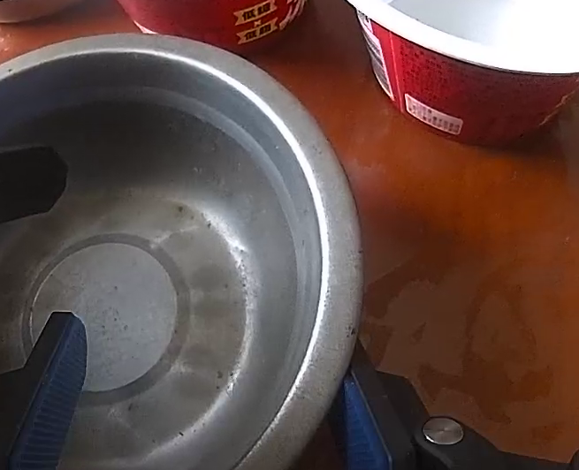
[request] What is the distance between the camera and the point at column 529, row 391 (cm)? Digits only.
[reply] 13.6
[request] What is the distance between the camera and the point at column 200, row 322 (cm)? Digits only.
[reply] 15.0
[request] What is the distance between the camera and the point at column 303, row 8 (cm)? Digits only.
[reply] 19.9
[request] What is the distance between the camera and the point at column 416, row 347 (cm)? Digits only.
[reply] 14.5
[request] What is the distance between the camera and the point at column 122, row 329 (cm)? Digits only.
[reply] 15.2
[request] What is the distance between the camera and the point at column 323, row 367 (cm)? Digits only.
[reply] 10.1
